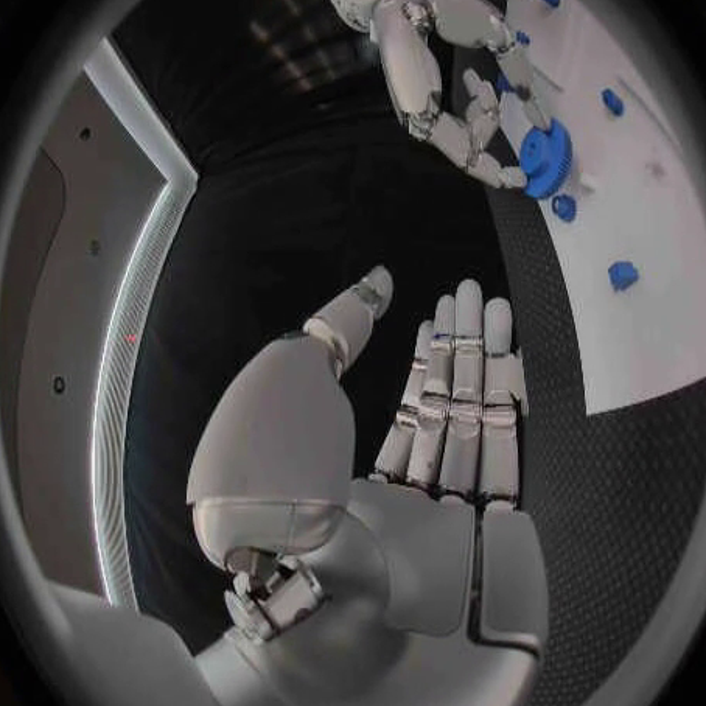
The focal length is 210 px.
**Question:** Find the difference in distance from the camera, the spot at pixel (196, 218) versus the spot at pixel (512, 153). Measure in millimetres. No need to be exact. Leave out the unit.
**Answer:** 795

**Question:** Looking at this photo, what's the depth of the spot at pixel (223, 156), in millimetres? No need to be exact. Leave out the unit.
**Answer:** 1080

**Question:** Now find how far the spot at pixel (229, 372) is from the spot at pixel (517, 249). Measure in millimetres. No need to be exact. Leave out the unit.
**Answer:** 812

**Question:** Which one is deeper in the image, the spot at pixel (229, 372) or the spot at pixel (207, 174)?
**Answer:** spot at pixel (207, 174)

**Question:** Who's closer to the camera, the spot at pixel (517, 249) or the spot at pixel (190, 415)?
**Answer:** spot at pixel (517, 249)

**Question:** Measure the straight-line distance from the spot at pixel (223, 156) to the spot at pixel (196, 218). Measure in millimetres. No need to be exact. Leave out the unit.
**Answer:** 437

